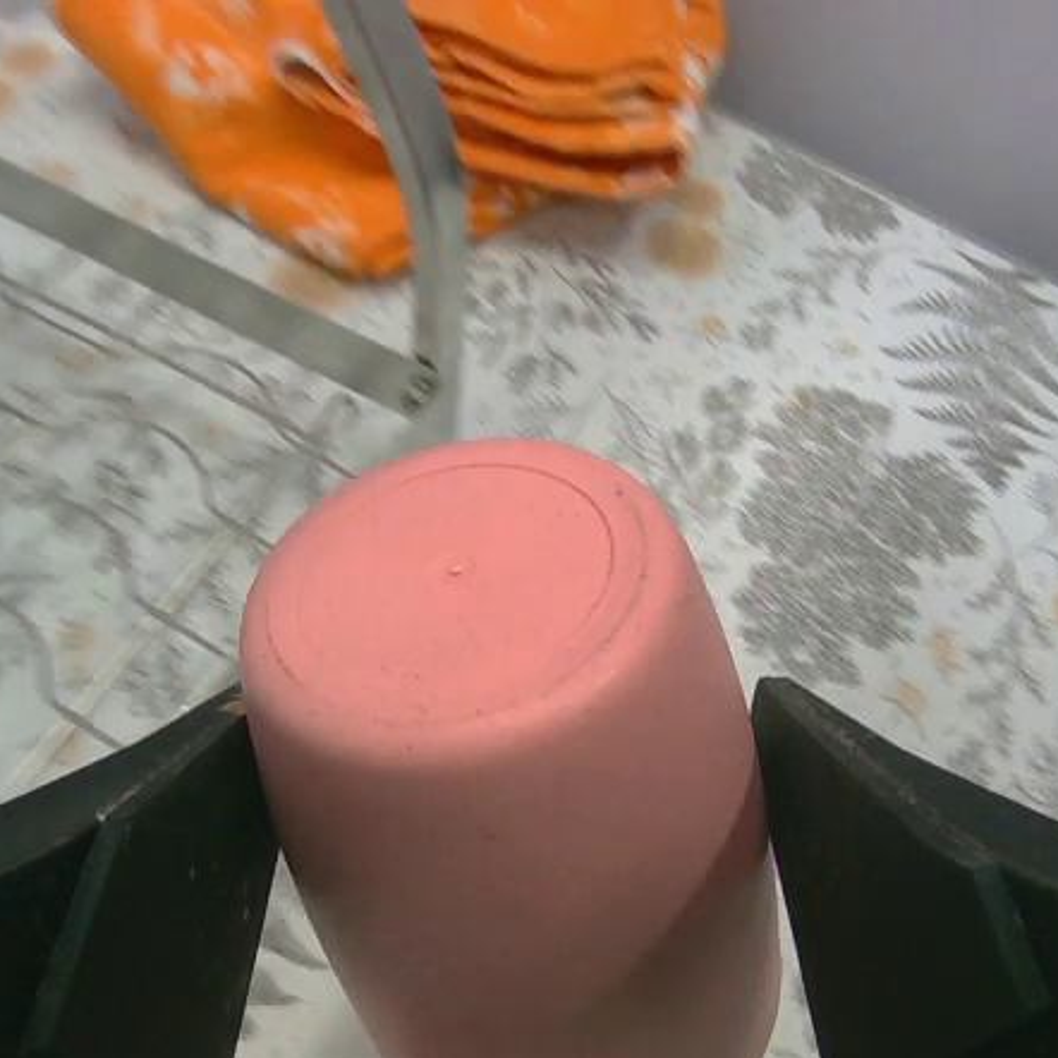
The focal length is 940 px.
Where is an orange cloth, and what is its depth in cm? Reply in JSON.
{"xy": [295, 168], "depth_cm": 43.2}
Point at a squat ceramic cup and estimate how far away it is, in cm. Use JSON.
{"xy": [496, 700], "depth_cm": 9.4}
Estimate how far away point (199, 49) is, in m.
0.418
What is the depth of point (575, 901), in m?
0.103
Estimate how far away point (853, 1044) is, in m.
0.104
